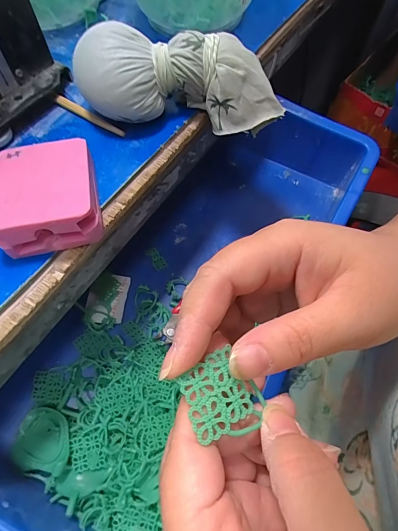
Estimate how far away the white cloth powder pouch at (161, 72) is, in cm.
23.4
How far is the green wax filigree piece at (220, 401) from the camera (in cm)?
12.4
